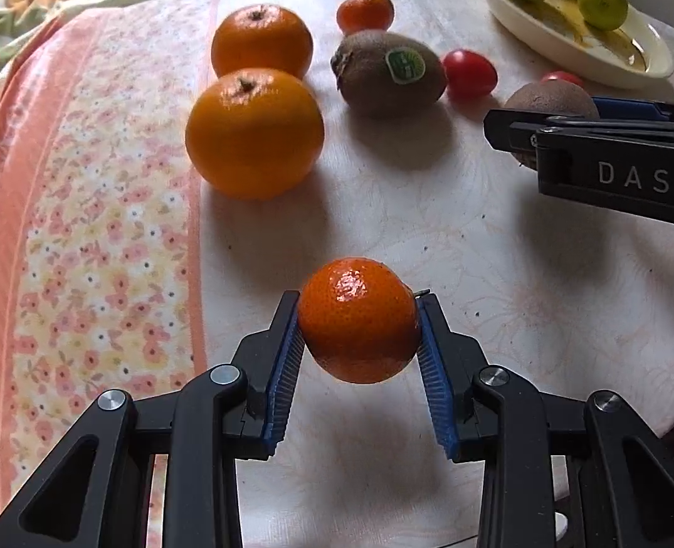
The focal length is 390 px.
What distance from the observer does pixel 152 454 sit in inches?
2.83

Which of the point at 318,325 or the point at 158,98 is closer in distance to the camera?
the point at 318,325

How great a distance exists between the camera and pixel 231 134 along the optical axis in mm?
135

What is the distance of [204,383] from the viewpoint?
78 mm

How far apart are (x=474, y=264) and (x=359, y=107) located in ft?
0.312

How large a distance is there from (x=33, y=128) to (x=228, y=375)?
9.63 inches

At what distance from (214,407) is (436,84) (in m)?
0.178

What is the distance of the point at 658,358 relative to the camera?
0.140 meters

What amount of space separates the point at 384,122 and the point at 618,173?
0.138 meters

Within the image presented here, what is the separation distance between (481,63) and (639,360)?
183mm

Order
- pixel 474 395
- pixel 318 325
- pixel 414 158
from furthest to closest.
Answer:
pixel 414 158, pixel 318 325, pixel 474 395

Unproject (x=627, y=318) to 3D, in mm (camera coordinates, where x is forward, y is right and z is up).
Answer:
(150, 140, -29)

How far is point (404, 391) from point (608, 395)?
8.4 centimetres

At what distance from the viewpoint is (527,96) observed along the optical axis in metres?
0.144

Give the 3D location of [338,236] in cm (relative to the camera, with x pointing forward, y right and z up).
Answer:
(16.7, 0.1, 1.6)

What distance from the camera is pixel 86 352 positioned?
14.2cm

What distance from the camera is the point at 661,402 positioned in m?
0.130

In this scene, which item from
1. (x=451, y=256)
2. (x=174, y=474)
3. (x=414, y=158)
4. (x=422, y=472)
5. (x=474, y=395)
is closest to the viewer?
(x=174, y=474)

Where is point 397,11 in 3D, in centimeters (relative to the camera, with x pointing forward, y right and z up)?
(24.1, 4.5, 19.7)

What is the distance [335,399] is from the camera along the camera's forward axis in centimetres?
14.0

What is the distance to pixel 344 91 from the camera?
17.6cm

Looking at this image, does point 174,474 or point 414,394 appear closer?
point 174,474

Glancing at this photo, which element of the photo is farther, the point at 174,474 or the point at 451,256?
the point at 451,256
